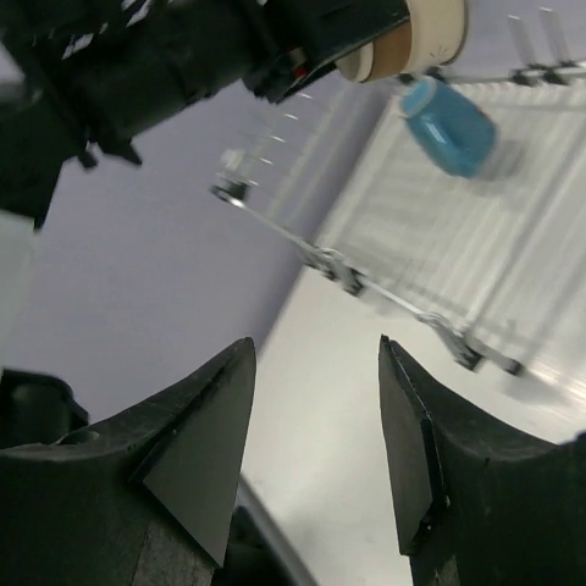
If the blue mug were shoved to the right across the picture, would it head toward the edge or the middle? The edge.
Which way does the blue mug travel if it's shoved inward, toward the photo's middle, right or left? Left.
Suppose the lens faces south horizontally: is the dish rack located at (429, 241) more to the east or west of the image centre? West.
